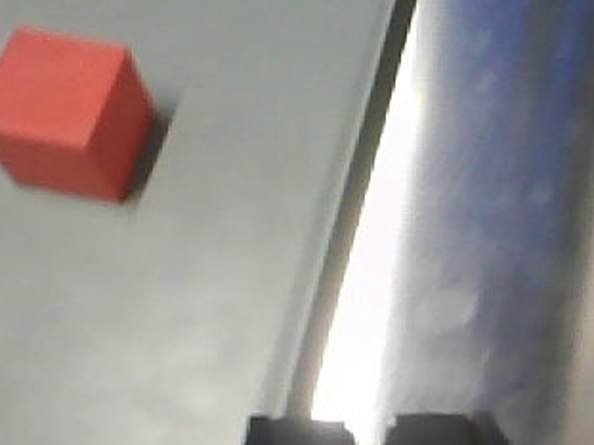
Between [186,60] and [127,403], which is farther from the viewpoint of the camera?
[186,60]

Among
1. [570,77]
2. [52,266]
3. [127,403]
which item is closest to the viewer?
[127,403]

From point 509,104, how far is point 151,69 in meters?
0.12

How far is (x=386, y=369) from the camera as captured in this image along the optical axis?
276 mm

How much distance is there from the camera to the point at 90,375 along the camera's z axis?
280mm

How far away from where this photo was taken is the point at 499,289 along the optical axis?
285mm

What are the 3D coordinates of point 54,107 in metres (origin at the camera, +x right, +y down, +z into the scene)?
(-0.069, -0.033, 0.277)

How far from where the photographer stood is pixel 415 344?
0.28m

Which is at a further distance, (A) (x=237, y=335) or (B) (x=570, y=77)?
(B) (x=570, y=77)

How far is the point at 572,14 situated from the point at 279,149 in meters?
0.12

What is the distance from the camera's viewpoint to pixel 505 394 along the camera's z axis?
0.882ft

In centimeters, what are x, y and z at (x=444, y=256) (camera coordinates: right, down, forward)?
(4.6, 1.1, 29.2)

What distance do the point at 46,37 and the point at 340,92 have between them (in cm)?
9.4

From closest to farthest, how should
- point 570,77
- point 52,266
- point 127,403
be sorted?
point 127,403
point 52,266
point 570,77

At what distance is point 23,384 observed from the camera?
0.28 m

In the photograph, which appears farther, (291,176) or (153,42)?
(153,42)

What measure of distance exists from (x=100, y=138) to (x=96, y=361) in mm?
65

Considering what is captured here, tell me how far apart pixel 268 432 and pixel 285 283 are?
0.580ft

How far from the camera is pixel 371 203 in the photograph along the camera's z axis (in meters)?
0.30

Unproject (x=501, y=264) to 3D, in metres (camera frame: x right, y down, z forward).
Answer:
(0.063, 0.013, 0.288)

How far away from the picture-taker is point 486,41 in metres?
0.33

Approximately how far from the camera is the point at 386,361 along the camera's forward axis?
0.28m

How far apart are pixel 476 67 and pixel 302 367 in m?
0.12
